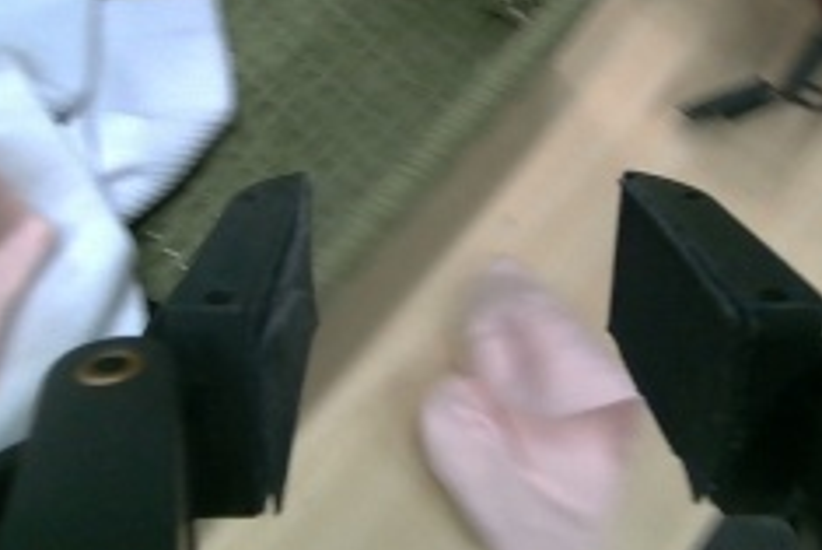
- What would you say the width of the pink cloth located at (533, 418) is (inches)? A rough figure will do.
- 3 inches
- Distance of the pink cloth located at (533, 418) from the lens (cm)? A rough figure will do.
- 31 centimeters
